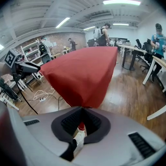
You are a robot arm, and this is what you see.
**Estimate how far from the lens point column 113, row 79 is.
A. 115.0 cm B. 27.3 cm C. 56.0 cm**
A.

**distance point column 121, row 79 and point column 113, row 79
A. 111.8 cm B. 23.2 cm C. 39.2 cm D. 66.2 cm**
B.

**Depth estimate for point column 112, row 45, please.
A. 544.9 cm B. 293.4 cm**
B.

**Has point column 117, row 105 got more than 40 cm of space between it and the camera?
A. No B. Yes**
B.

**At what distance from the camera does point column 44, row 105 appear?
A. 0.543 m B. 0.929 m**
B.

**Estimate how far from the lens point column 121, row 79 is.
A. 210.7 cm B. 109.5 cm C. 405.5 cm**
B.

